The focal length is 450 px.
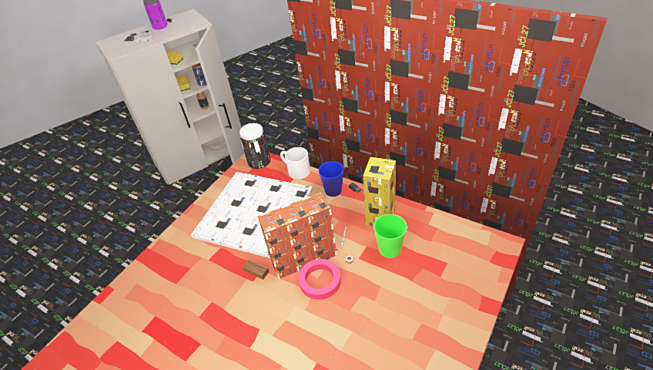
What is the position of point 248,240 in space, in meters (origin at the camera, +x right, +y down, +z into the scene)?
(-0.231, 0.163, 1.333)

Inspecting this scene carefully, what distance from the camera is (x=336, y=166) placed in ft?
4.648

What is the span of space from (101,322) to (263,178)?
24.68 inches

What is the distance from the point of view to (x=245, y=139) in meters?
1.474

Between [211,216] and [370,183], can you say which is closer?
[370,183]

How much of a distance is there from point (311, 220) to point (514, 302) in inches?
52.00

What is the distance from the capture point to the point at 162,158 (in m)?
2.664

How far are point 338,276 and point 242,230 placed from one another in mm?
349

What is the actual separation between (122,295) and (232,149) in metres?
1.531

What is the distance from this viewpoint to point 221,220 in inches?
55.16

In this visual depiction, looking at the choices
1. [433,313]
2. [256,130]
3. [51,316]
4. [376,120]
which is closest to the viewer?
[433,313]

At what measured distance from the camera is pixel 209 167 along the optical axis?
2878 millimetres

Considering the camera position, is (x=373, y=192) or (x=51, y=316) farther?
(x=51, y=316)

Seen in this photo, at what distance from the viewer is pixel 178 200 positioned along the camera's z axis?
2688 millimetres

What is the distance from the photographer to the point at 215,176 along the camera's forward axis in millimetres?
2809

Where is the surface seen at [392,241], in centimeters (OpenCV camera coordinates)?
(17.1, 14.7, 117.4)

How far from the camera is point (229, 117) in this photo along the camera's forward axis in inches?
103.70
